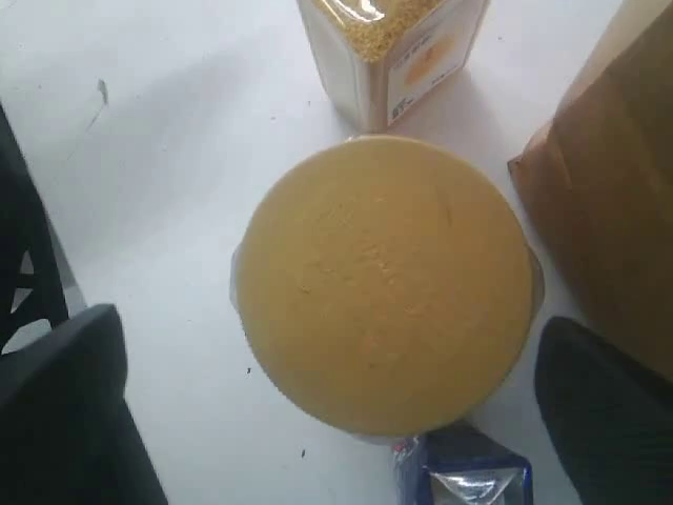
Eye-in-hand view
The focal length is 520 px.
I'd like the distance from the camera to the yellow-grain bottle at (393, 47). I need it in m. 0.209 m
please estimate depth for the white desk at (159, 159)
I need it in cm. 34.1 cm
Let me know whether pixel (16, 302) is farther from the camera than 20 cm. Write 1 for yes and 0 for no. 1
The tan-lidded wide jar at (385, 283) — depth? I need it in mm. 152 mm
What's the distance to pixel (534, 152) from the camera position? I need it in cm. 27.2 cm
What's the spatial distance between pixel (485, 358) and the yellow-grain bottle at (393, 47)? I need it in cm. 12.6 cm
